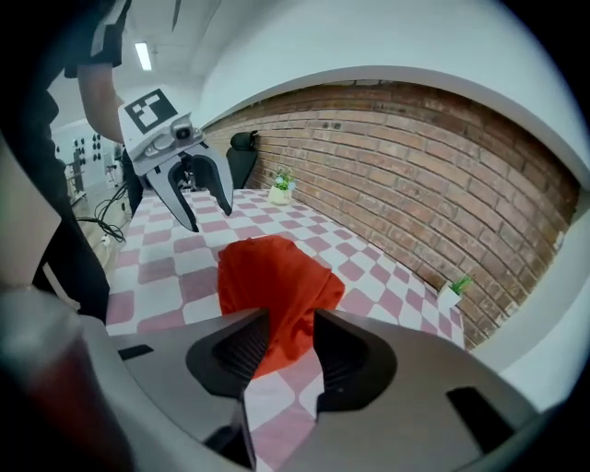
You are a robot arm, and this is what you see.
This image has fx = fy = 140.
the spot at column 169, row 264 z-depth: 24.6 cm
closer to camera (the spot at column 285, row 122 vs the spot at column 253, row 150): the spot at column 285, row 122
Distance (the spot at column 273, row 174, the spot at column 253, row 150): 27.6 cm
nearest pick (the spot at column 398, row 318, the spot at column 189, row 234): the spot at column 398, row 318
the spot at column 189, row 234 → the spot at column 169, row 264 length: 12.3 cm
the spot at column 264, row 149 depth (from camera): 98.3 cm
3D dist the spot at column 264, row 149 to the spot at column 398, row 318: 125.5 cm
